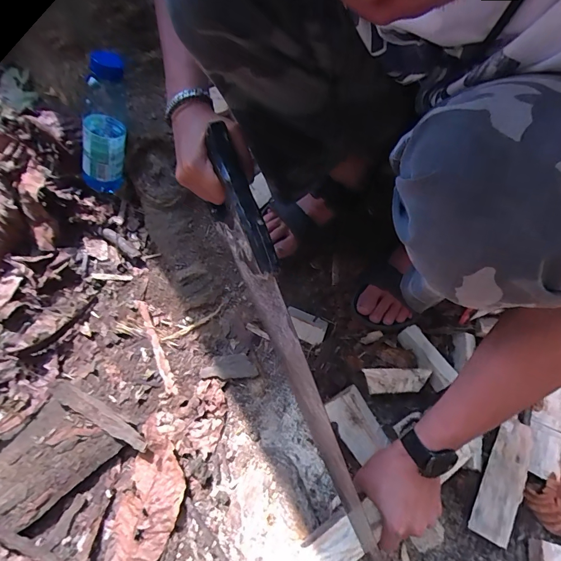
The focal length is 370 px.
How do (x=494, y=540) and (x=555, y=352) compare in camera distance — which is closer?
(x=555, y=352)

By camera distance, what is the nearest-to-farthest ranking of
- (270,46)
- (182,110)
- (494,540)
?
(270,46) < (182,110) < (494,540)

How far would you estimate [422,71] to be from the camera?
1.073 feet

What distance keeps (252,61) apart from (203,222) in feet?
1.078

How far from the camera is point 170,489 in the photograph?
0.482 metres

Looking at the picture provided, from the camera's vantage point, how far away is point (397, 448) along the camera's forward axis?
0.438 meters

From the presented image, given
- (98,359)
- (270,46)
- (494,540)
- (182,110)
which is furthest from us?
(98,359)

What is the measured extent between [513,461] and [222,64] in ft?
1.947

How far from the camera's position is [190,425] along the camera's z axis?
0.525m

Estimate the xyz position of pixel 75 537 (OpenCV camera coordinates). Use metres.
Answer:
(-0.271, 0.341, 0.488)

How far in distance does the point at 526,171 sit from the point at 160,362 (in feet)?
1.689

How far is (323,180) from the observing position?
0.564 meters

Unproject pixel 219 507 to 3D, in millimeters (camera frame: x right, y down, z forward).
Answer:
(-79, 295, 477)

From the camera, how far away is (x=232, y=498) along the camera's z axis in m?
0.479

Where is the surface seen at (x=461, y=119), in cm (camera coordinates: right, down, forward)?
(9.7, -8.6, 19.7)

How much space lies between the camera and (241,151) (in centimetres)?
40.6

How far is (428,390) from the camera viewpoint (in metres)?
0.545

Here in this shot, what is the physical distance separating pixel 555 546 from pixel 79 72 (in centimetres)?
99.5

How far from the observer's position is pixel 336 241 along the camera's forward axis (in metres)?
0.625

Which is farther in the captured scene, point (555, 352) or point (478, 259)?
point (555, 352)

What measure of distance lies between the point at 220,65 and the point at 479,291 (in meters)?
0.276

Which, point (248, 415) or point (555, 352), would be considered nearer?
point (555, 352)

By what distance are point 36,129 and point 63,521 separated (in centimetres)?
61.5
